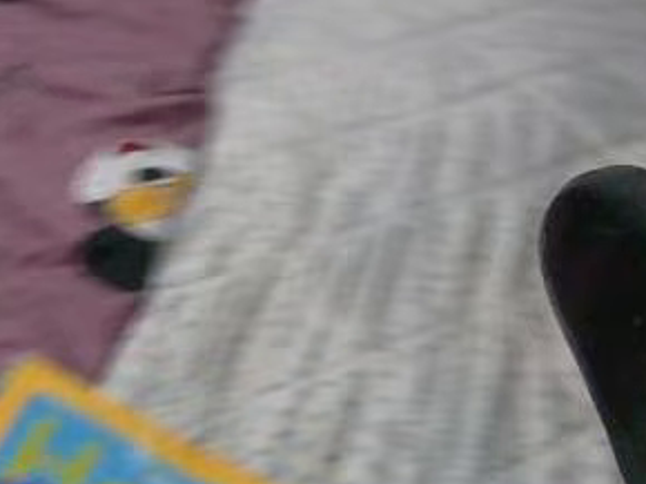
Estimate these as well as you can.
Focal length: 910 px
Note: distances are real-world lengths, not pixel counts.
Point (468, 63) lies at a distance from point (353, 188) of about 20.5 cm.
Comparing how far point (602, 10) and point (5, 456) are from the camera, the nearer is point (5, 456).
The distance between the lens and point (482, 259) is 62.4 cm.
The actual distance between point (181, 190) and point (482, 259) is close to 20.7 cm.
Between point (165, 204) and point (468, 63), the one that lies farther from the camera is point (468, 63).
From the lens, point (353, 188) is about 65.6 cm away.
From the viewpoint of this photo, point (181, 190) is 61.4 cm away.
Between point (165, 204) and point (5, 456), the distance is 20.9 cm.
